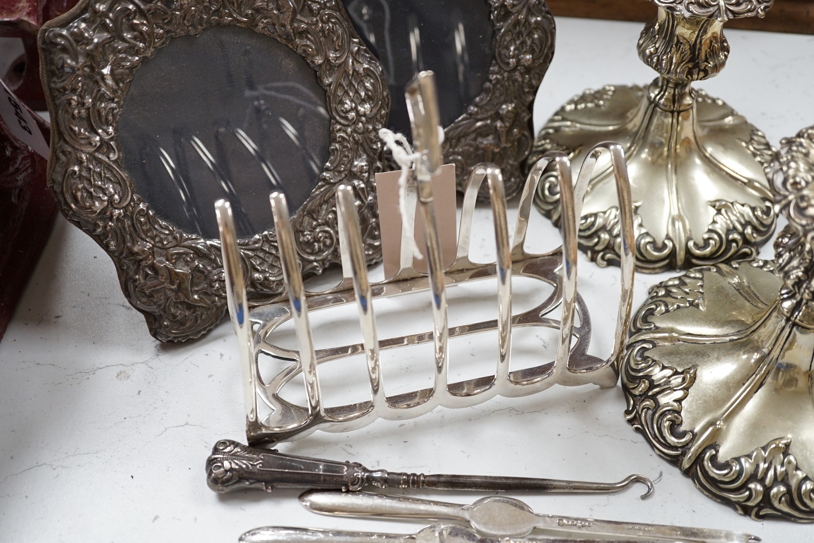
Pick the nearer of the silver toast rack @ [436, 287] and point [349, 44].
The silver toast rack @ [436, 287].
How far off is the paper price tag @ [395, 219] from whoever took this picture? Say it as you would aloud.
Fifty-two centimetres.
Tell me which of the silver handled tool @ [355, 475] and point [711, 247] sits nearer to the lens.
The silver handled tool @ [355, 475].
From this vantage point, how far off is point [146, 251]? Say it as you would aloud.
Fifty-three centimetres.
Let me know the depth of point [68, 103]. Say it as you would aloud.
Forty-nine centimetres.
how far the paper price tag @ [395, 219] from the silver handled tool @ [355, 475]
Say it as you would aloud.
Eleven centimetres.
